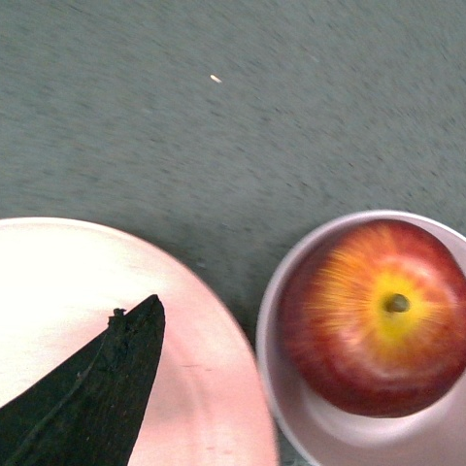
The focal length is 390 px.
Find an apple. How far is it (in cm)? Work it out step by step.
Position in the image: (378, 308)
Edge pixels: (327, 239), (432, 402)
Size in the image = sqrt((432 - 327)^2 + (402 - 239)^2) = 194 px
Actual size ≈ 7.1 cm
Distance = focal length * actual size / size in the image = 390 * 7.1 / 194 = 14.3 cm
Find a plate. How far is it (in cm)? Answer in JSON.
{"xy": [52, 277], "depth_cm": 18.9}
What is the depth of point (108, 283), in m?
0.191
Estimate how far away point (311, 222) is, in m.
0.228
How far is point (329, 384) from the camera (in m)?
0.142
